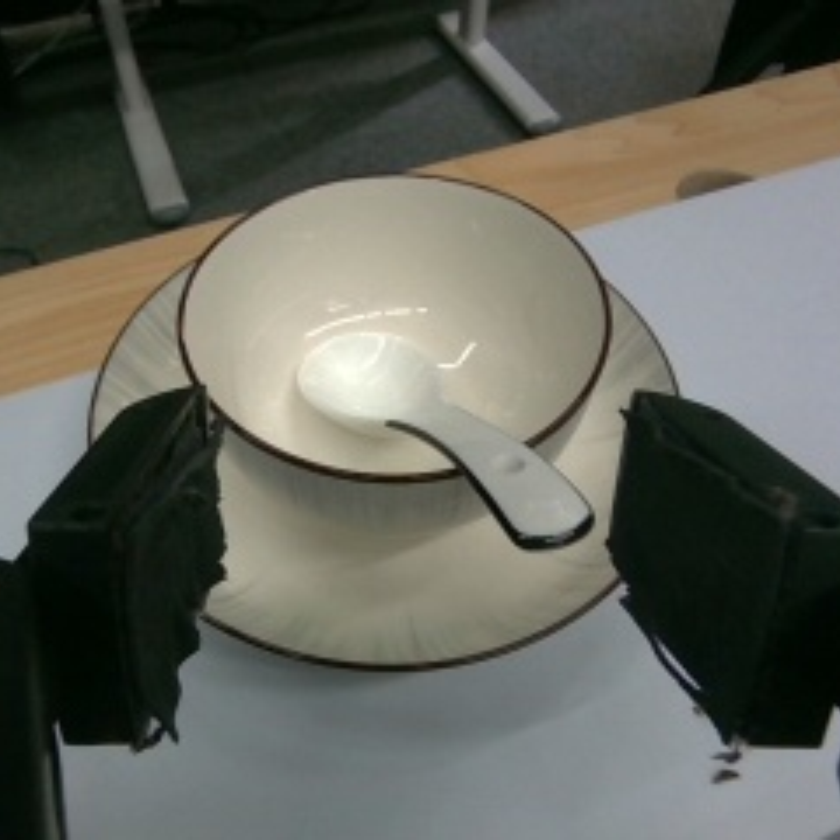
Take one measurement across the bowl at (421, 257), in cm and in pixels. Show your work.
True size: about 11.1 cm
Opposite edges: (180, 330), (607, 330)
Size in the image = 607 - 180 = 427 px
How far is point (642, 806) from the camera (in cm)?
19.0
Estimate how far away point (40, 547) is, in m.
0.07
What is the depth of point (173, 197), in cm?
137.4
